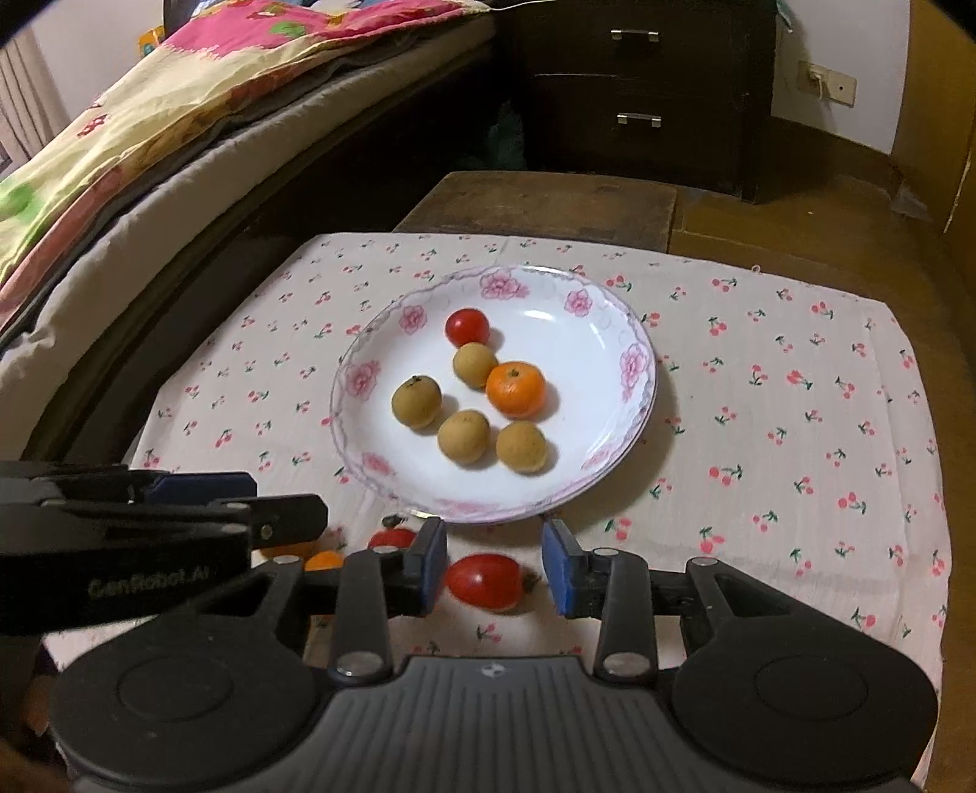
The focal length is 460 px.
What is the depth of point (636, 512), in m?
0.223
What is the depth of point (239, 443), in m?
0.294
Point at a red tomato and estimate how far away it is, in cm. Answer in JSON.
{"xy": [465, 326], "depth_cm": 28.2}
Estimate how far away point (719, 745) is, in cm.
3.8
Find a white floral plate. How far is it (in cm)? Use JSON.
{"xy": [554, 320], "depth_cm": 29.5}
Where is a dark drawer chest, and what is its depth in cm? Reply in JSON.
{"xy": [645, 89], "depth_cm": 70.4}
